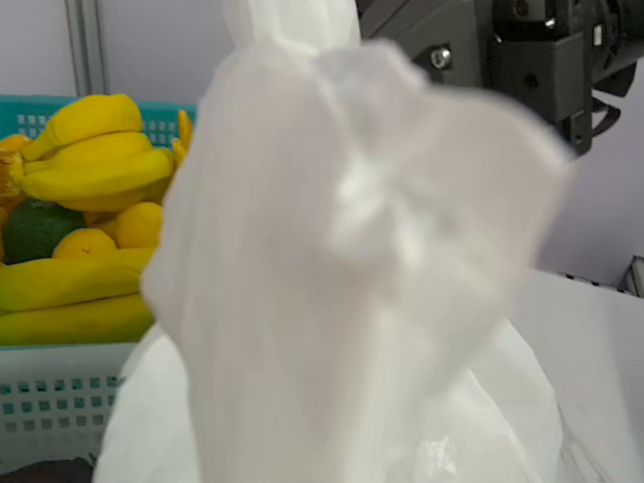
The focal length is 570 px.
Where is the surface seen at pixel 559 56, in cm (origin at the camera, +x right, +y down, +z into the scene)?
(8.1, -5.9, 19.5)

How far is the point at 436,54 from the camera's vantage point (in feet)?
0.66

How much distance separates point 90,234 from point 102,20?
0.35 metres

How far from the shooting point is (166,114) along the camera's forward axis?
63.0 cm

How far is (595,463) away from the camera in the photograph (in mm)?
484

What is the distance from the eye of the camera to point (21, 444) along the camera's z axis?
0.37m

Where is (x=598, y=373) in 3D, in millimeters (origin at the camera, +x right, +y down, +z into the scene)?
(268, 119, 564)

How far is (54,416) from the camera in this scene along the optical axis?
0.37 metres

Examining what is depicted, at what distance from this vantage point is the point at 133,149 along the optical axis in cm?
53.3

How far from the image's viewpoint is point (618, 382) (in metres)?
0.56

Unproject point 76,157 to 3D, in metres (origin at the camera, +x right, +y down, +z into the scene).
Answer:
(-0.212, -0.068, 0.491)

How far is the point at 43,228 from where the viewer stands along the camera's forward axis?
19.50 inches

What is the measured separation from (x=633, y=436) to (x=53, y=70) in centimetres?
72.9

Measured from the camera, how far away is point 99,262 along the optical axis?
0.45 m
